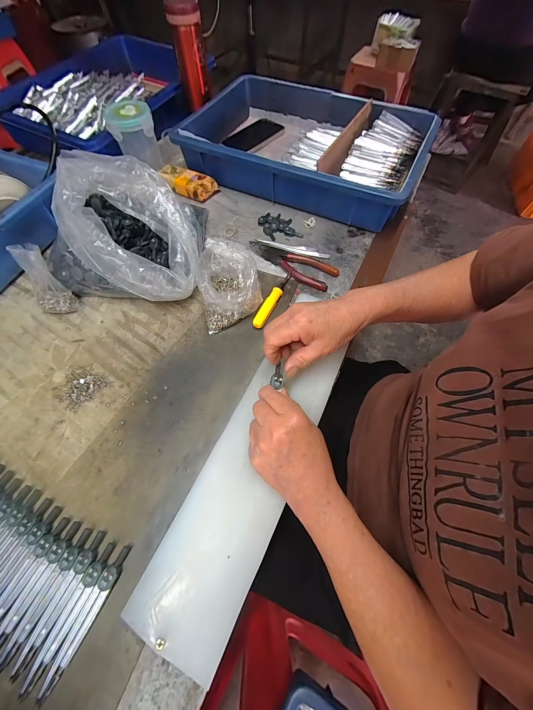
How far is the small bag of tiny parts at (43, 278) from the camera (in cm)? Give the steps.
Opposite edges: (13, 245), (67, 314)
True size across the view: about 11.8 cm
Size in the image = sqrt((67 - 13)^2 + (314 - 245)^2) = 88 px
Focal length: about 260 px
Depth = focal length * true size / size in the image = 260 * 11.8 / 88 = 34.9 cm
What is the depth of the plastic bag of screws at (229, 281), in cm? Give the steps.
Opposite edges: (207, 239), (226, 329)
True size across the view: about 13.1 cm
Size in the image = sqrt((226 - 207)^2 + (329 - 239)^2) = 92 px
Depth = focal length * true size / size in the image = 260 * 13.1 / 92 = 37.0 cm
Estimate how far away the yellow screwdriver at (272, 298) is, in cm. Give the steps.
Opposite edges: (288, 274), (255, 329)
True size across the view: about 9.3 cm
Size in the image = sqrt((288 - 255)^2 + (329 - 274)^2) = 64 px
Depth = focal length * true size / size in the image = 260 * 9.3 / 64 = 37.8 cm
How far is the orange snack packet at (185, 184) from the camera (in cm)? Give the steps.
Opposite edges: (159, 171), (218, 191)
True size across the view: about 11.9 cm
Size in the image = sqrt((218 - 159)^2 + (191 - 171)^2) = 62 px
Depth = focal length * true size / size in the image = 260 * 11.9 / 62 = 49.9 cm
